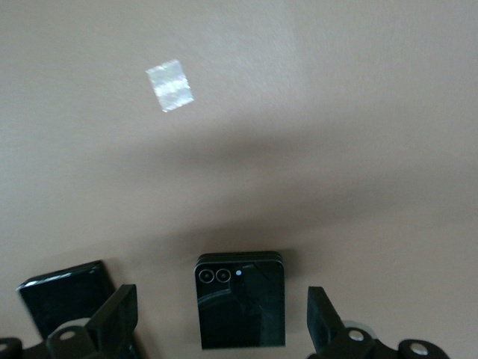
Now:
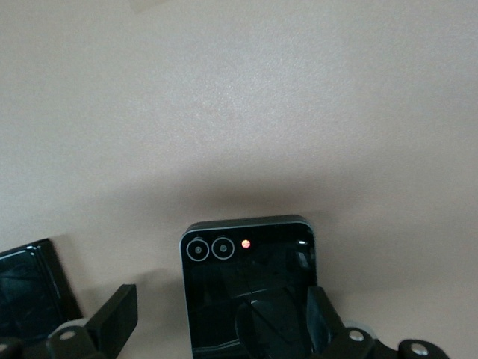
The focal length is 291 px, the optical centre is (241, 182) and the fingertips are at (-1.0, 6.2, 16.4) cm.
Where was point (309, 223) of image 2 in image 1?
[282, 259]
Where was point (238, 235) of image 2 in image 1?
[233, 267]
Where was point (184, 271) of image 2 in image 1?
[197, 289]
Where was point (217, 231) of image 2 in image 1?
[219, 264]
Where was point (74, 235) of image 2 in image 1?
[118, 259]
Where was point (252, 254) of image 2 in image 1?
[243, 280]
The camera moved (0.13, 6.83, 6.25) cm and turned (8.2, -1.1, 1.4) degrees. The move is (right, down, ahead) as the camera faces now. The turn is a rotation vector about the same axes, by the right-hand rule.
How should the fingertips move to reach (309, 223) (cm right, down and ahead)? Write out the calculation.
Same point in image 1: (282, 259)
Lens distortion: small
With the camera's turn undone = (282, 259) rotated by (-8.2, 1.1, -1.4) degrees = (292, 305)
Shift in y = 305 - 223 = 82 px
Pixels from centre = 305 - 182 = 123 px
Depth = (focal length * move down - pixels from centre * move ahead) / shift = (291 * 6.83 - 123 * 6.25) / 82 = (1987.53 - 768.75) / 82 = 1218.78 / 82 = 14.9 cm
Right of the camera = (x - centre x) * depth / focal length = (309 - 241) * 14.9 / 291 = 3.5 cm
Down from the camera = (y - centre y) * depth / focal length = (223 - 182) * 14.9 / 291 = 2.1 cm
From the fingertips = (right, down, depth) - fingertips = (3.5, 2.1, 14.9) - (-1.0, 6.2, 16.4) = (4.5, -4.1, -1.5) cm
Would closing now pinch that exact spot? no
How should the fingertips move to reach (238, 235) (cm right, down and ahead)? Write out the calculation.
Same point in image 1: (233, 267)
Lens distortion: small
With the camera's turn undone = (233, 267) rotated by (-8.2, 1.1, -1.4) degrees = (241, 315)
Shift in y = 315 - 235 = 80 px
Pixels from centre = 315 - 182 = 133 px
Depth = (focal length * move down - pixels from centre * move ahead) / shift = (291 * 6.83 - 133 * 6.25) / 80 = (1987.53 - 831.25) / 80 = 1156.28 / 80 = 14.5 cm
Right of the camera = (x - centre x) * depth / focal length = (238 - 241) * 14.5 / 291 = -0.1 cm
Down from the camera = (y - centre y) * depth / focal length = (235 - 182) * 14.5 / 291 = 2.6 cm
From the fingertips = (right, down, depth) - fingertips = (-0.1, 2.6, 14.5) - (-1.0, 6.2, 16.4) = (0.9, -3.6, -1.9) cm
Would closing now pinch that exact spot? no
